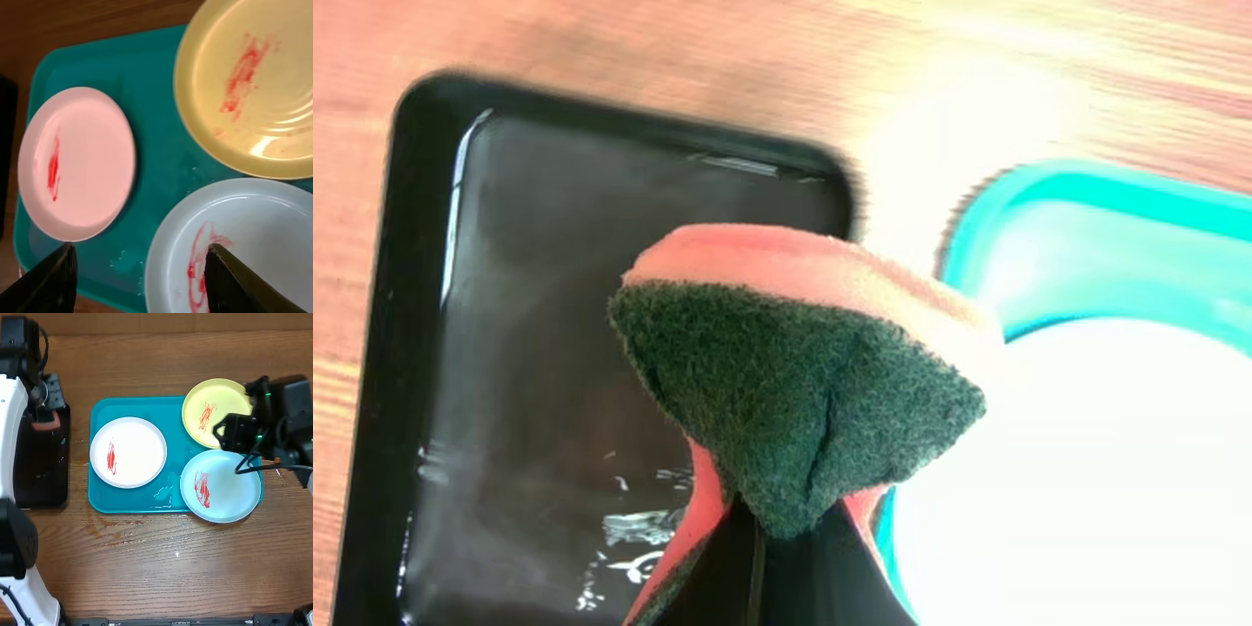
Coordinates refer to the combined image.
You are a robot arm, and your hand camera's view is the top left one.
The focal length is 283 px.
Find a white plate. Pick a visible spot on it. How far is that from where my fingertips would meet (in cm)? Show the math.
Where the fingertips would meet: pixel (139, 259), depth: about 9.5 cm
White plate: pixel (77, 165), depth: about 35.8 cm
Forward = object depth - fingertip depth = 35.8 - 9.5 = 26.3 cm
Right of the fingertips: about -7.9 cm
Down from the fingertips: about -2.2 cm
Straight-line distance = sqrt(forward^2 + right^2 + down^2) = sqrt(26.3^2 + (-7.9)^2 + (-2.2)^2) = 27.5 cm
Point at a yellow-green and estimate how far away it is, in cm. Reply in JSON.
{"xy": [299, 82], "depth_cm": 23.7}
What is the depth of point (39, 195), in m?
0.381
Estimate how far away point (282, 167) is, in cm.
23.5
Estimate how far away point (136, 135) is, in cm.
32.2
